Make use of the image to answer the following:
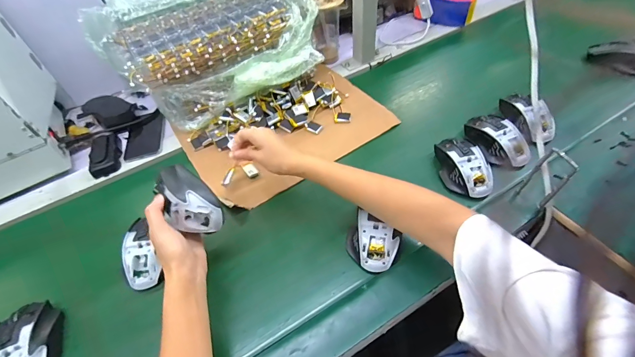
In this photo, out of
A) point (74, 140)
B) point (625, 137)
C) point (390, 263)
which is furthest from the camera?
point (74, 140)

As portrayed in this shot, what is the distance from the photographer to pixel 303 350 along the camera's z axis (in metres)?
0.360

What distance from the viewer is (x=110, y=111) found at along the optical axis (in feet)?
2.128

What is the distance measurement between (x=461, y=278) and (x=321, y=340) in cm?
17.3

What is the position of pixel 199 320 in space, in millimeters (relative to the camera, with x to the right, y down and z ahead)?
(-128, 154, 340)

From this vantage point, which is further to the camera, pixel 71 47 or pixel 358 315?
pixel 71 47

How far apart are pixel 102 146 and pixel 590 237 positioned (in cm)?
81.5

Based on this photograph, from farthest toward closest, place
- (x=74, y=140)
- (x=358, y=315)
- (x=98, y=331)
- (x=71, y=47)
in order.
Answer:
1. (x=71, y=47)
2. (x=74, y=140)
3. (x=98, y=331)
4. (x=358, y=315)

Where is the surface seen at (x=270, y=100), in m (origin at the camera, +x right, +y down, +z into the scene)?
(-0.094, -0.156, 0.629)

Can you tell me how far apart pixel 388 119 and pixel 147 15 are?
528 millimetres

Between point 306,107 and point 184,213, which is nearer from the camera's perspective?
point 184,213

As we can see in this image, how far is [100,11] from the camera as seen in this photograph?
0.601 m

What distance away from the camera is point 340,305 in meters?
0.389

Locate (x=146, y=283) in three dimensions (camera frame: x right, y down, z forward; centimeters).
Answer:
(-23.5, 14.4, 43.1)

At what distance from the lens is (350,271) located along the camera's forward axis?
424 millimetres

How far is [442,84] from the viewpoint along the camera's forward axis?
102.6cm

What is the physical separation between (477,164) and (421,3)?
499mm

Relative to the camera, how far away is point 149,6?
0.631 m

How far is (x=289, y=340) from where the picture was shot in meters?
0.368

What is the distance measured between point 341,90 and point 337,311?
1.491 ft

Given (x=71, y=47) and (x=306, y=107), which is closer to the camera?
(x=306, y=107)

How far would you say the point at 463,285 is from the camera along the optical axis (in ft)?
1.106

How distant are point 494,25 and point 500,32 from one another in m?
0.024
